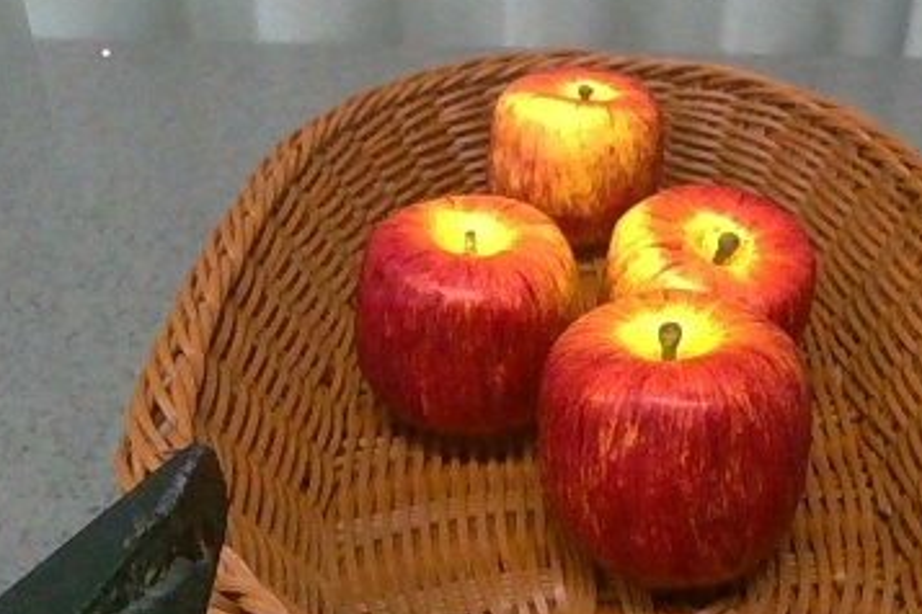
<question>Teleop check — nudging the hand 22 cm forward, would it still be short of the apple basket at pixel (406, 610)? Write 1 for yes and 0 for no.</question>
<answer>0</answer>
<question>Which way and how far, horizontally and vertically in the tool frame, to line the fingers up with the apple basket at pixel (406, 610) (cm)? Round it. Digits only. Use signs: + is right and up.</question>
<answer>(-4, -14)</answer>
